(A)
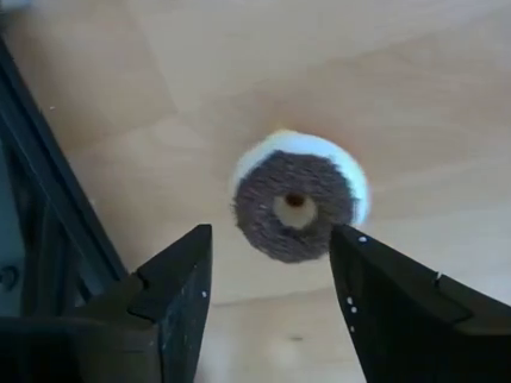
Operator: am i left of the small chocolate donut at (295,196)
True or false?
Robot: True
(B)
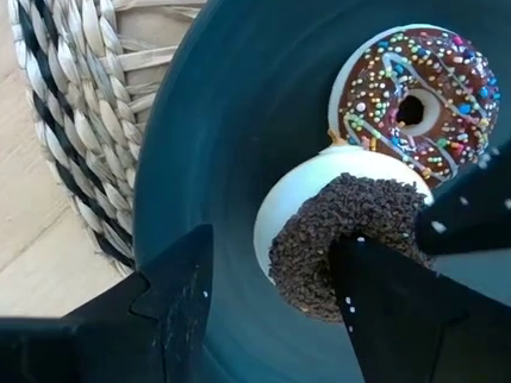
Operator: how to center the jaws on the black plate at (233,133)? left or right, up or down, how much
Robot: 0.7 cm to the left; 2.7 cm up
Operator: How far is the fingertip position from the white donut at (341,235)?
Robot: 2.7 cm
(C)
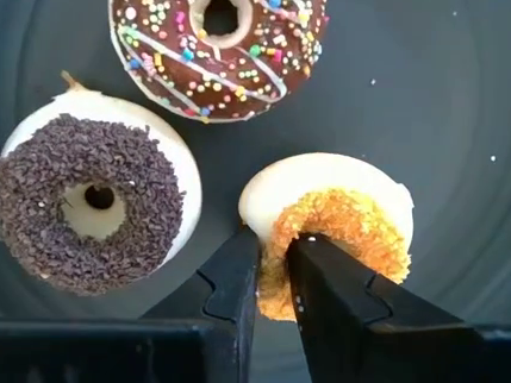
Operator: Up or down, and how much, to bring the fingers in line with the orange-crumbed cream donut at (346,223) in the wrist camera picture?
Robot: 1.3 cm up
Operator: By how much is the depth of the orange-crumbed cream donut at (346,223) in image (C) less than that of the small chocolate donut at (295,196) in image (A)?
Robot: 4.4 cm
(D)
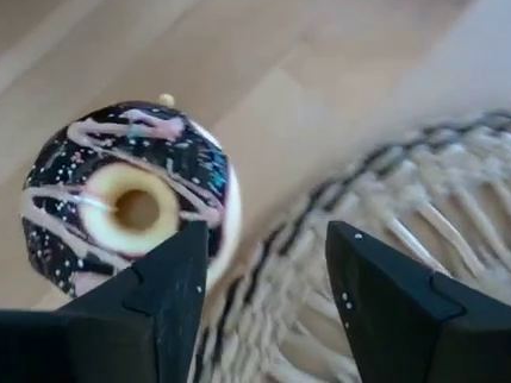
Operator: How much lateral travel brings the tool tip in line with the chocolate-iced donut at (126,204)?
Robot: 4.6 cm to the left
